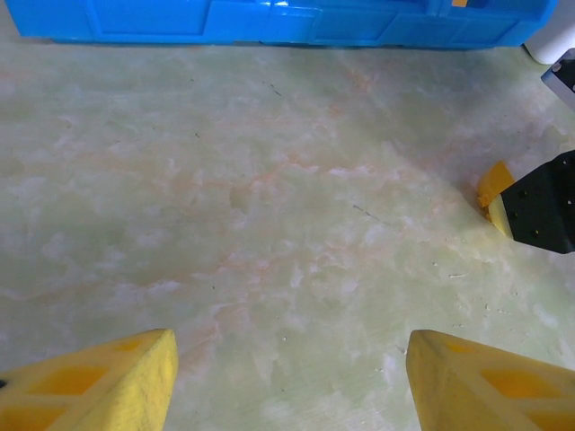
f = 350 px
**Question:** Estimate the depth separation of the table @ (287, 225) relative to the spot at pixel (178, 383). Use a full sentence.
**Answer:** The difference in camera distance, the table @ (287, 225) minus the spot at pixel (178, 383), is 0.055 m.

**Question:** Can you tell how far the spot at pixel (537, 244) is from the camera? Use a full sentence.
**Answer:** The distance between the lens and the spot at pixel (537, 244) is 0.242 m.

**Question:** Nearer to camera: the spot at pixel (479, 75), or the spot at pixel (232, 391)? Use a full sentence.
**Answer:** The nearer to the camera, of the spot at pixel (479, 75) and the spot at pixel (232, 391), is the spot at pixel (232, 391).

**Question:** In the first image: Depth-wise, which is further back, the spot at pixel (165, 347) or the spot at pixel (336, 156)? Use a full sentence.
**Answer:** Of the spot at pixel (165, 347) and the spot at pixel (336, 156), the one farther from the camera is the spot at pixel (336, 156).

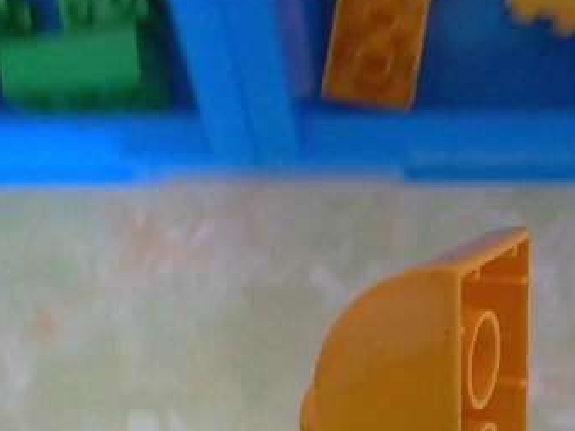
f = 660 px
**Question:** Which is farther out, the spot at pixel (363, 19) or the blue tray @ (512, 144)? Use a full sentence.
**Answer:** Depth comparison of the spot at pixel (363, 19) and the blue tray @ (512, 144): the farther is the spot at pixel (363, 19).

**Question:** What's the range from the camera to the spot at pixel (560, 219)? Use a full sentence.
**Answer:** In this image, the depth of the spot at pixel (560, 219) is roughly 0.235 m.

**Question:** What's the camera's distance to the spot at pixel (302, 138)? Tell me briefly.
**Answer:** The spot at pixel (302, 138) sits 0.197 m from the camera.

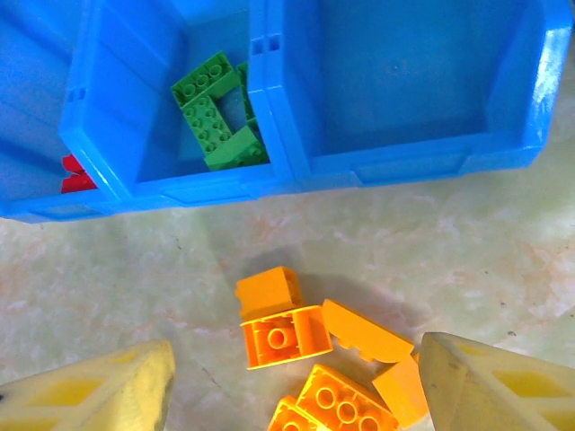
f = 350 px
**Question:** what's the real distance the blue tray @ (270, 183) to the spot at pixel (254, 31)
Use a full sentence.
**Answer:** Going straight from the blue tray @ (270, 183) to the spot at pixel (254, 31) covers 0.100 m.

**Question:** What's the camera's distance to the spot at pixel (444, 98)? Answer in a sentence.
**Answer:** The distance from the camera to the spot at pixel (444, 98) comes out to 0.281 m.

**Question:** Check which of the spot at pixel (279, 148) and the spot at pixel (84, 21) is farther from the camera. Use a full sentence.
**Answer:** Checking the spot at pixel (279, 148) against the spot at pixel (84, 21), the farther from the camera turns out to be the spot at pixel (84, 21).

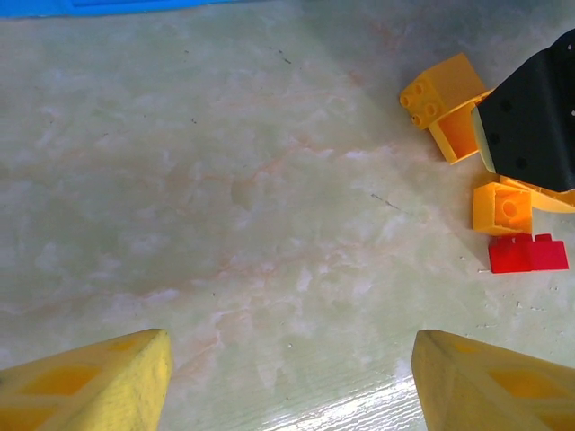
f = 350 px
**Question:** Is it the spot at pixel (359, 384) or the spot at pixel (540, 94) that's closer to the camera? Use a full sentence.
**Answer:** Out of the spot at pixel (359, 384) and the spot at pixel (540, 94), closest to the camera is the spot at pixel (540, 94).

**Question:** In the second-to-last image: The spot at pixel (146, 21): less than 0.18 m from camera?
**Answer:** no

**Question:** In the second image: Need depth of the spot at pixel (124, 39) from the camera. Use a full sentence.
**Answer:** The distance from the camera to the spot at pixel (124, 39) is 0.234 m.

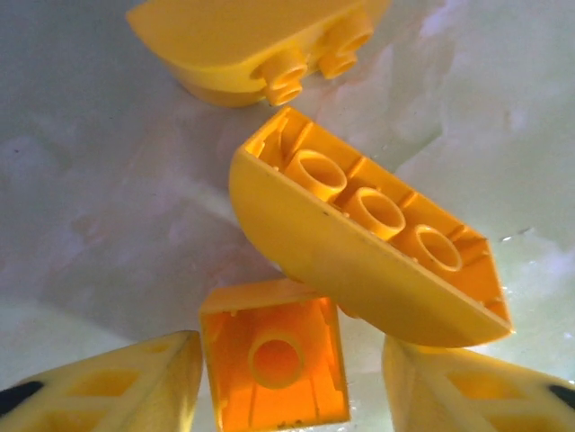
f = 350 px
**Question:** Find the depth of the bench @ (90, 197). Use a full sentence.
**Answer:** In camera coordinates, the bench @ (90, 197) has a depth of 0.100 m.

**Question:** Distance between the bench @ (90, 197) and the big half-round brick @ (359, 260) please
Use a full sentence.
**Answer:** The bench @ (90, 197) and the big half-round brick @ (359, 260) are 0.079 m apart.

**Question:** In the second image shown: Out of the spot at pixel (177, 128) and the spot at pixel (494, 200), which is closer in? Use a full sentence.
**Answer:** For the spot at pixel (177, 128) versus the spot at pixel (494, 200), closer to the camera is the spot at pixel (177, 128).

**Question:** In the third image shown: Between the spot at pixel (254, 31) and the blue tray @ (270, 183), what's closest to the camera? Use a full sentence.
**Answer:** Between the blue tray @ (270, 183) and the spot at pixel (254, 31), the nearer to the camera turns out to be the spot at pixel (254, 31).

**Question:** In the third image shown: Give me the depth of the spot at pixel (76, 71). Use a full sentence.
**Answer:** In camera coordinates, the spot at pixel (76, 71) has a depth of 0.266 m.

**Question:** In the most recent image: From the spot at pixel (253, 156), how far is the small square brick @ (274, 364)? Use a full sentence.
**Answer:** The 3D distance between the spot at pixel (253, 156) and the small square brick @ (274, 364) comes to 0.050 m.

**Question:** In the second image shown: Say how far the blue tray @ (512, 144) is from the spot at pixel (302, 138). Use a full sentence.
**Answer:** From the blue tray @ (512, 144) to the spot at pixel (302, 138) it is 0.062 m.

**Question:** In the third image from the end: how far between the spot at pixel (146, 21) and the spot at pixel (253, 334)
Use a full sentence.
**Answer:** The distance of the spot at pixel (146, 21) from the spot at pixel (253, 334) is about 0.299 m.

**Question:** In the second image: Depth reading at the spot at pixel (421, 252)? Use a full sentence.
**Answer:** The spot at pixel (421, 252) appears at a camera distance of 0.243 m.

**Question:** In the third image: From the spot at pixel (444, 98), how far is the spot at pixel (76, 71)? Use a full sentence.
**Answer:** The distance of the spot at pixel (444, 98) from the spot at pixel (76, 71) is about 0.289 m.

